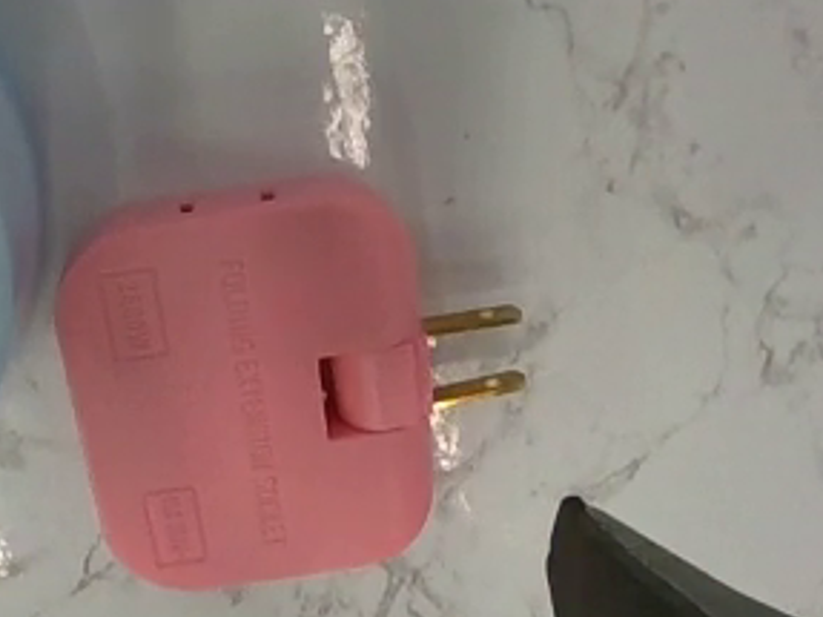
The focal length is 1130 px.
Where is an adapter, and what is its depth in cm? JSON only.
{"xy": [245, 337], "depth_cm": 17.3}
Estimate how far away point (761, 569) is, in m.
0.216
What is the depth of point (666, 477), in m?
0.207
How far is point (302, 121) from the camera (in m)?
0.177
